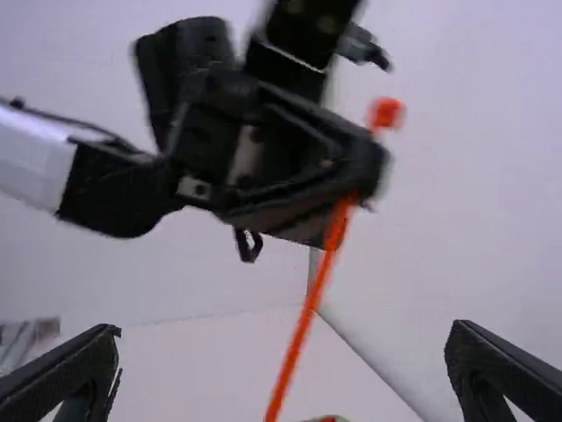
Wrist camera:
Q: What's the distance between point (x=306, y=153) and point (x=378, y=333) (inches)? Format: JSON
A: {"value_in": 26.6}
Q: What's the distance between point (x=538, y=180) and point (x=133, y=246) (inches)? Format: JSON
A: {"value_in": 30.1}
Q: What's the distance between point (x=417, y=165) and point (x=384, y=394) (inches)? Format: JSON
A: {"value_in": 17.0}
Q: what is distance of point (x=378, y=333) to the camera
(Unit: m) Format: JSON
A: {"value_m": 0.735}
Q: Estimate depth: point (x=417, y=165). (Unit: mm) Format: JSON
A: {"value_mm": 630}
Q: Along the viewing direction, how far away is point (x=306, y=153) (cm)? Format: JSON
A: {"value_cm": 15.1}
